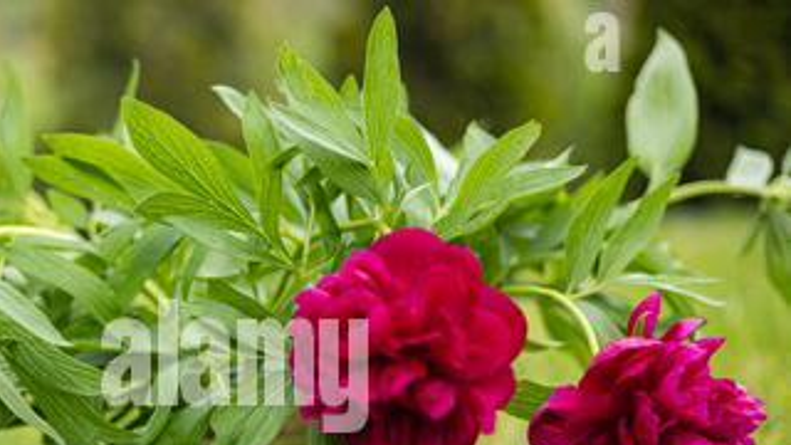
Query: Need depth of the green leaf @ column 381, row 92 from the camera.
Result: about 108.3 cm
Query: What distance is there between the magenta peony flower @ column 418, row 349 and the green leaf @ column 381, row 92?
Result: about 19.2 cm
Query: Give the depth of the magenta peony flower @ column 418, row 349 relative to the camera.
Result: about 96.6 cm
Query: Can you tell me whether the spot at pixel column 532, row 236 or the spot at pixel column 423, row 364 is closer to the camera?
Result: the spot at pixel column 423, row 364
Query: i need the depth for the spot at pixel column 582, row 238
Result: about 118.8 cm
